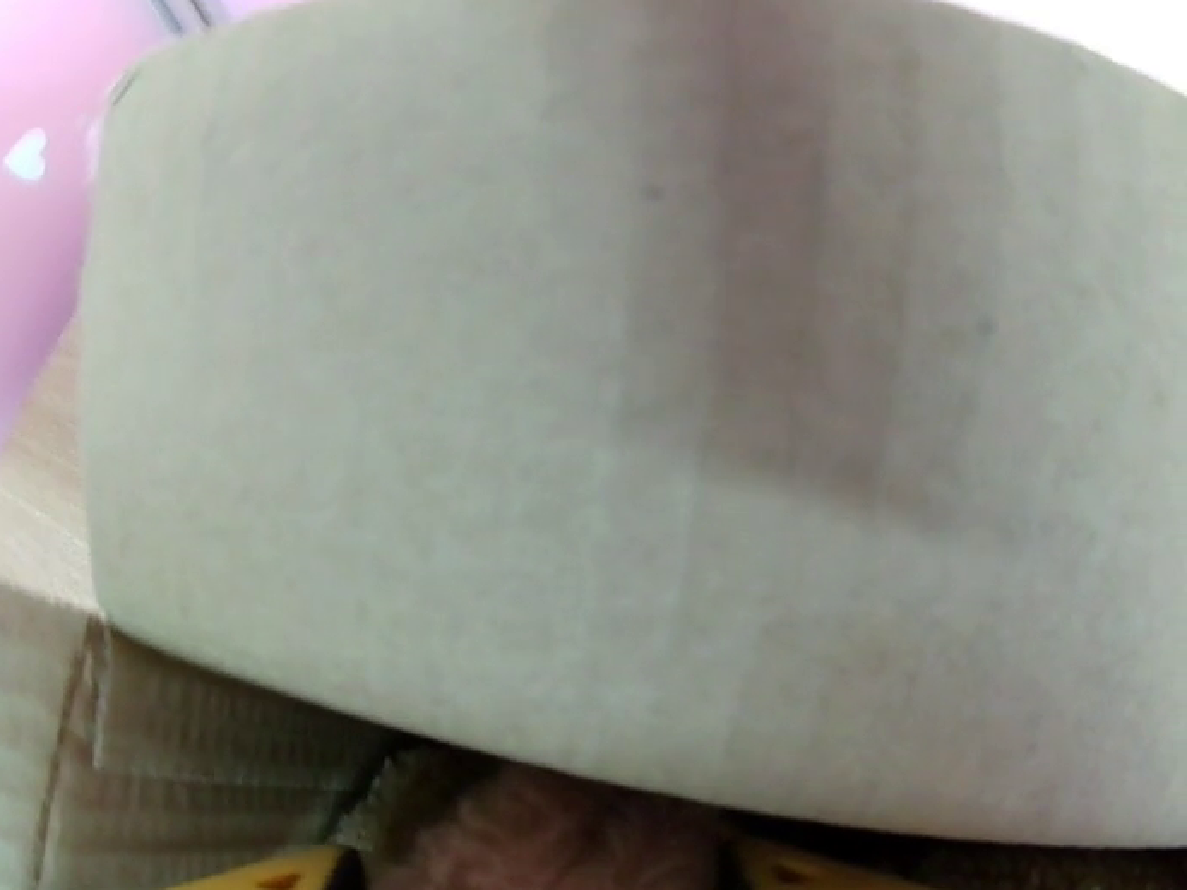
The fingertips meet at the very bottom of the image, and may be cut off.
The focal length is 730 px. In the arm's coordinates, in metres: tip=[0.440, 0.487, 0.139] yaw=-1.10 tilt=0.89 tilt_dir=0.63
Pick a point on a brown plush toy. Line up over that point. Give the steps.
Brown plush toy: at (545, 841)
Where the gripper would land: (541, 878)
Error right in the image ≈ 0.004 m
Error up in the image ≈ 0.006 m
Image right, in the arm's axes = (cos(yaw), sin(yaw)) = (cos(-1.10), sin(-1.10)) = (0.454, -0.891)
Image up, in the arm's axes = (-sin(yaw), cos(yaw)) = (0.891, 0.454)
Move = error right × image right + error up × image up = 0.004 × (0.454, -0.891) + 0.006 × (0.891, 0.454) = (0.007, -0.001) m
New position = tip + move = (0.440, 0.487) + (0.007, -0.001) = (0.447, 0.486) m
Length of the move = √(0.007² + (-0.001)²) = 0.007 m
Lined up already (within 0.02 m)? 0.007 < 0.02, so yes
